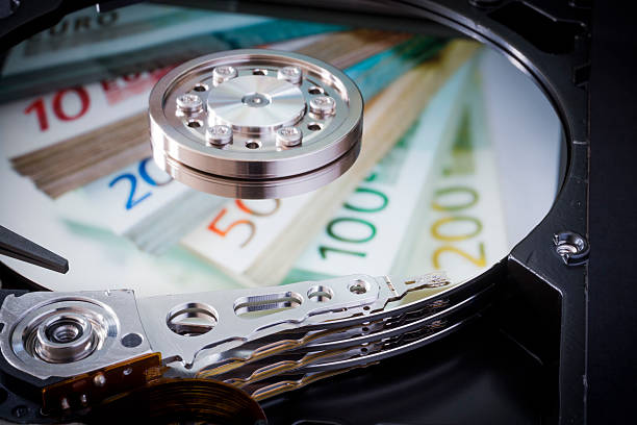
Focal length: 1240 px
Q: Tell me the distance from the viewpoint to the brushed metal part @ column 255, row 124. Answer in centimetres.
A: Somewhere near 19.2 centimetres.
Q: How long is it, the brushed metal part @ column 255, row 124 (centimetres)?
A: Somewhere around 3.3 centimetres.
